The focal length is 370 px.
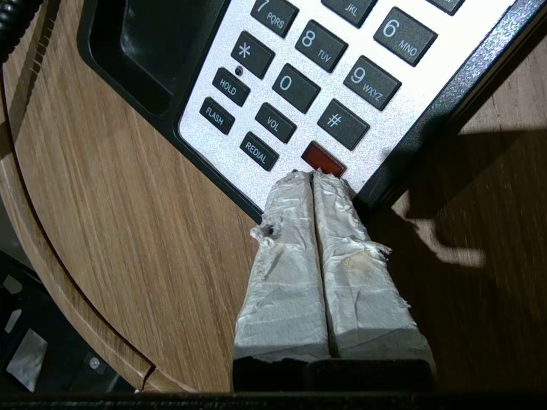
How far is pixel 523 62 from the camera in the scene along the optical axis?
4.57 inches

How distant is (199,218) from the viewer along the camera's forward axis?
18.1 cm

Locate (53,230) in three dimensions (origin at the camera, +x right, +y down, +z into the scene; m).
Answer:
(-0.140, 0.017, 0.233)

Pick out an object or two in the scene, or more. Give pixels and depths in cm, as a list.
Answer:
- keys (305, 85): 11.3 cm

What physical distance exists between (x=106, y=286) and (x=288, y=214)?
0.166m

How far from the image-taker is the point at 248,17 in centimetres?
11.6

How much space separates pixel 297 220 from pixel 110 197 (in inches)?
5.73

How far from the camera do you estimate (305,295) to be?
7.7 centimetres

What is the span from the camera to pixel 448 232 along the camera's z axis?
0.449ft

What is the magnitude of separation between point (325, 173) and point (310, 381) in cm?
7.0

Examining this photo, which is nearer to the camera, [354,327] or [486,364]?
[354,327]

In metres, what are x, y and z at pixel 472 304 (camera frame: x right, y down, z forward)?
(0.076, 0.038, 0.138)

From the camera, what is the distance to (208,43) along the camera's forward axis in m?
0.128

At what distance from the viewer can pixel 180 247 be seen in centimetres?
19.0

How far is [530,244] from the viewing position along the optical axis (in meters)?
0.125

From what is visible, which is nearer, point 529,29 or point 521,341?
point 529,29

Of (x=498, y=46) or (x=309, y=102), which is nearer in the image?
(x=498, y=46)

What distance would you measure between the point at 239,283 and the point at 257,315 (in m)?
0.104
